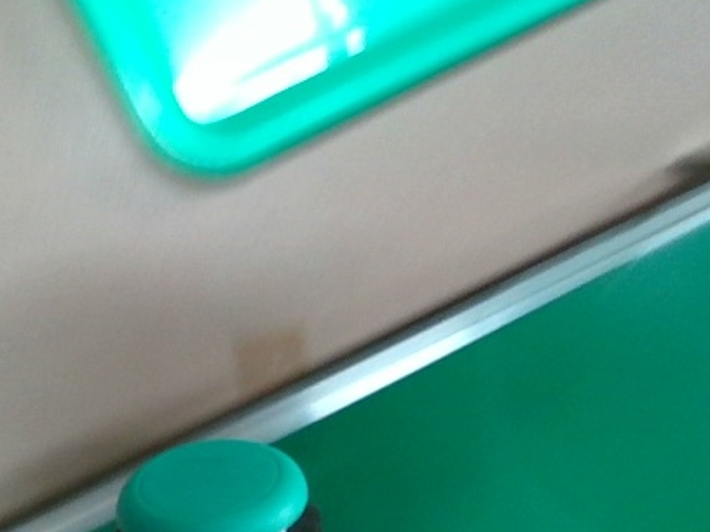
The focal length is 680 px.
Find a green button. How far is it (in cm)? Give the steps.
Location: (215, 501)
Edges: (117, 505), (304, 505)
Size in pixels = 304 - 117 = 187 px
Physical size ~ 3.8 cm
Depth = focal length * physical size / size in pixels = 680 * 3.8 / 187 = 13.8 cm
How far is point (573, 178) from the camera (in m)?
0.278
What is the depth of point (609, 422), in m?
0.216
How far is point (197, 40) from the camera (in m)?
0.248
